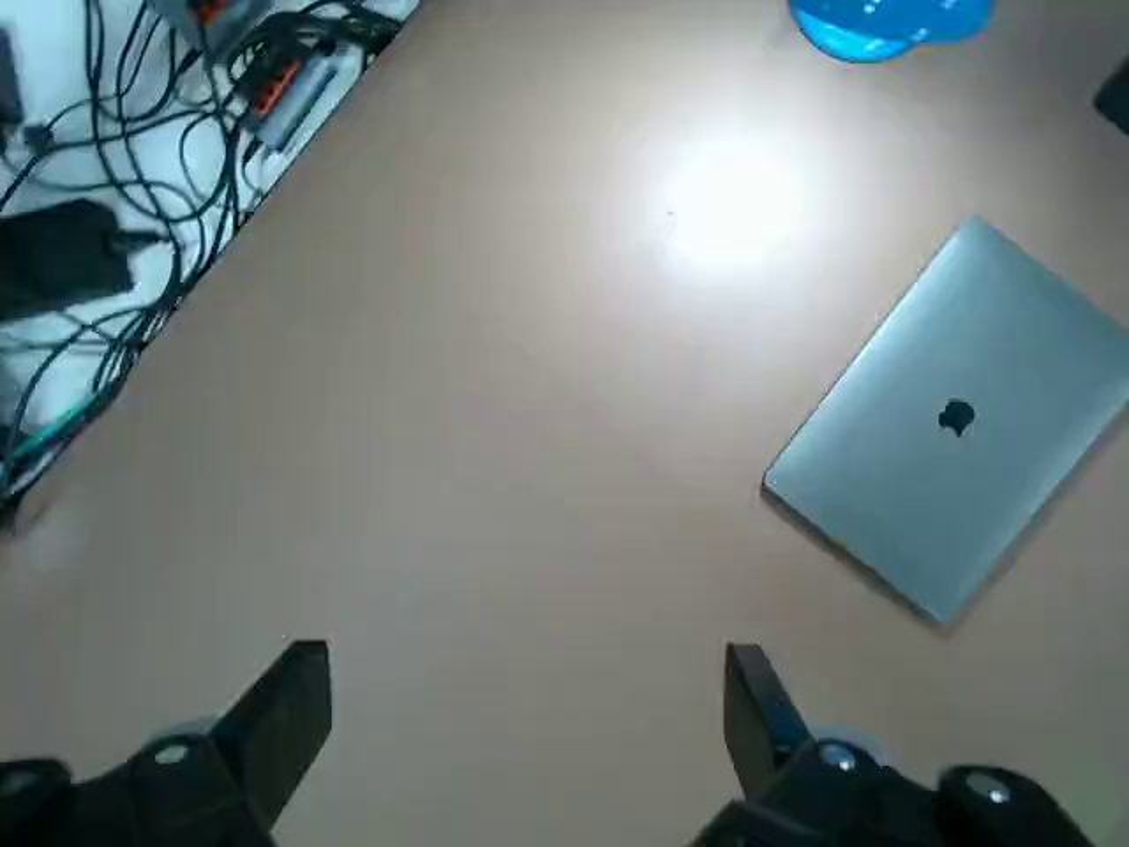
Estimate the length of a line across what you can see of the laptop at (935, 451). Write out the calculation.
Actual size ≈ 30.6 cm
Edge pixels: (852, 557), (1067, 284)
Size in the image = √((1067 - 852)² + (557 - 284)²) = 347 px
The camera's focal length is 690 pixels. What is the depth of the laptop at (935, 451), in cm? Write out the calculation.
Depth = focal length × actual size / size in the image = 690 × 30.6 / 347 = 60.8 cm
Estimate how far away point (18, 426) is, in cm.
62.8
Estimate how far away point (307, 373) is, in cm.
62.6
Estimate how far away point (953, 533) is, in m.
0.60
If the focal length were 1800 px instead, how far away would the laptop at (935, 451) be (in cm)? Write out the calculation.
Depth = focal length × actual size / size in the image = 1800 × 30.6 / 347 = 158.7 cm
